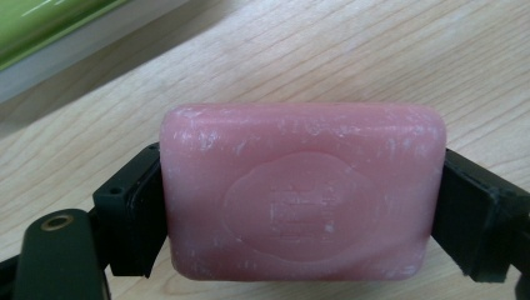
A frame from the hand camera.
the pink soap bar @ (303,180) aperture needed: 5.0 cm
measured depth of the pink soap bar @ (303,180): 7.1 cm
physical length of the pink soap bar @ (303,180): 7.5 cm
